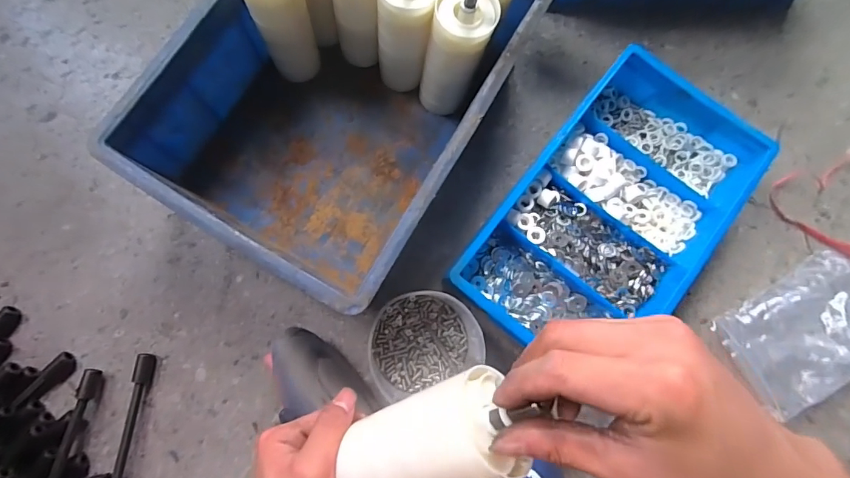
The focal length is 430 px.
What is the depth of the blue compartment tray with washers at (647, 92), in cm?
48.5
